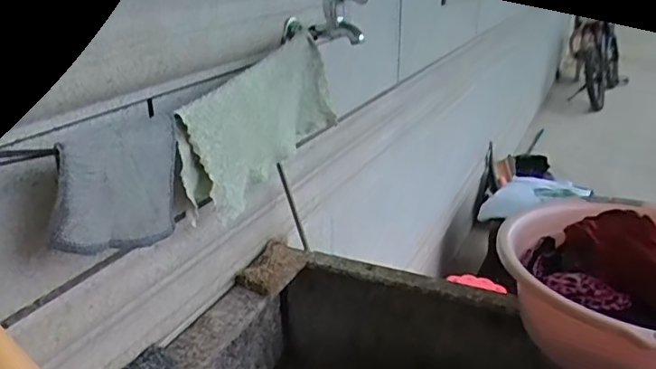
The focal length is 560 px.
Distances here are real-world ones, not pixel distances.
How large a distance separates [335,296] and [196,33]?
444 mm

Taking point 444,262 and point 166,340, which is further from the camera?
point 444,262

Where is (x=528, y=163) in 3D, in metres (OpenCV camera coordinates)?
(0.831, -0.088, 2.333)

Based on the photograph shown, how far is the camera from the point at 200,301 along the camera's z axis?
0.726m

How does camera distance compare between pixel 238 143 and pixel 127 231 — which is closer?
pixel 127 231

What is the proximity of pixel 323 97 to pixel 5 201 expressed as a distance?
1.398 feet

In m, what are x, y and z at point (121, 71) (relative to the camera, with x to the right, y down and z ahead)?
(-0.192, -0.105, 0.523)

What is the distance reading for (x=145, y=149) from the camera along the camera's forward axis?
510 millimetres

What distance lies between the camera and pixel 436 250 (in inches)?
79.06

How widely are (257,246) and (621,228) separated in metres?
0.483

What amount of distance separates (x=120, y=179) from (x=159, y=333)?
0.810 feet

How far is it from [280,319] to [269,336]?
36 mm

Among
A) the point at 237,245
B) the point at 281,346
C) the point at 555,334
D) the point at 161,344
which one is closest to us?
the point at 555,334

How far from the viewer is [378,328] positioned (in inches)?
33.56

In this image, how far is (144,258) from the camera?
0.610 m

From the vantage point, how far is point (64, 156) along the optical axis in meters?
0.442

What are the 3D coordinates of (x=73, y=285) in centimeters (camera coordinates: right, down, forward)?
(-24.9, 9.9, 55.1)

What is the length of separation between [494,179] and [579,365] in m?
1.757

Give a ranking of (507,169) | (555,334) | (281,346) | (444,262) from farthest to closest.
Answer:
(444,262)
(507,169)
(281,346)
(555,334)

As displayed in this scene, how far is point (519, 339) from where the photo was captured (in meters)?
0.747

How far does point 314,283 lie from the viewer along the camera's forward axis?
2.815 feet

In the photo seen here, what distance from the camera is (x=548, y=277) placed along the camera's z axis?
0.652m

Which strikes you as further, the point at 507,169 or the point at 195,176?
the point at 507,169
